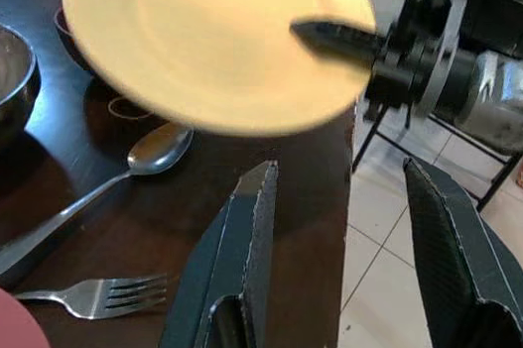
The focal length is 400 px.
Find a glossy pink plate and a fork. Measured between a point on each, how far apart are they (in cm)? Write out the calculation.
Glossy pink plate: at (24, 333), depth ~ 19.0 cm
Fork: at (101, 298), depth ~ 23.6 cm
Difference across the image ~ 1.5 cm
Depth difference = 23.6 - 19.0 = 4.6 cm
Total distance = sqrt(difference across the image**2 + depth difference**2) = sqrt(1.5**2 + 4.6**2) = 4.8 cm
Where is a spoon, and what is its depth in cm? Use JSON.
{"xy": [159, 150], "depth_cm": 32.6}
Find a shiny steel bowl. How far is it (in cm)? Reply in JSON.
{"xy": [9, 68], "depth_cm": 30.9}
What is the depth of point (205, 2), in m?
0.291
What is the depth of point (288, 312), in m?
0.261
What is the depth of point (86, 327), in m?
0.224
